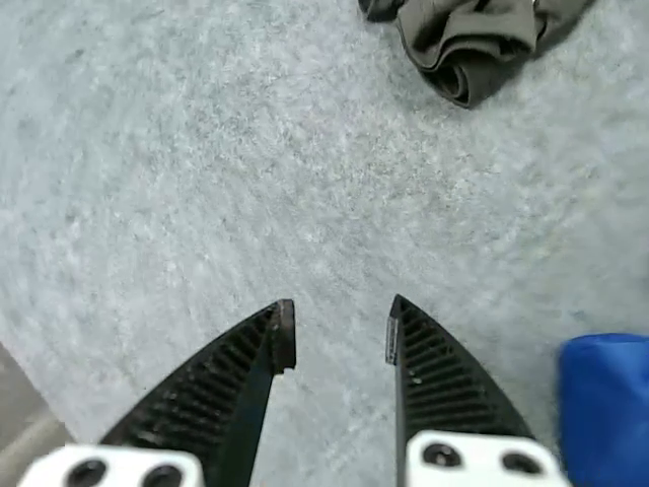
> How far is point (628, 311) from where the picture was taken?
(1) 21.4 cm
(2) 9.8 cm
1
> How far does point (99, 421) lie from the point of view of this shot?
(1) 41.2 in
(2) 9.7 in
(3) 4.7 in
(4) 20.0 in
2
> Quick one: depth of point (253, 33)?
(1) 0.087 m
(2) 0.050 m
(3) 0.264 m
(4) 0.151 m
3
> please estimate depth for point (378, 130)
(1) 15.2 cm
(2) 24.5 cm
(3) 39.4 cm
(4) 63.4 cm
2
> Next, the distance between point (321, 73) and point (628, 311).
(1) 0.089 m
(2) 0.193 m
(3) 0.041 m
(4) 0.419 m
2
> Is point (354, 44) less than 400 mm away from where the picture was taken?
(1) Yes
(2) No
1
